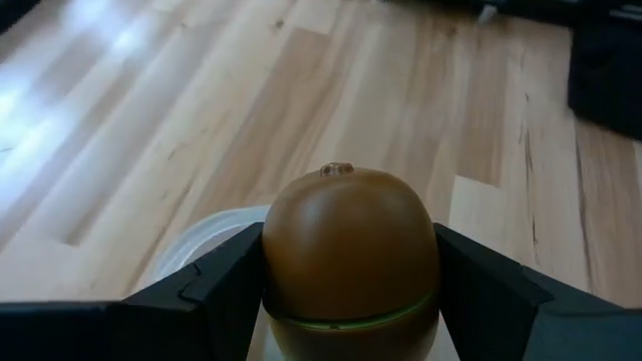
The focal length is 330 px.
In this image, how far are the gripper's fingertips from the brown egg-shaped toy fruit?
3.0 cm
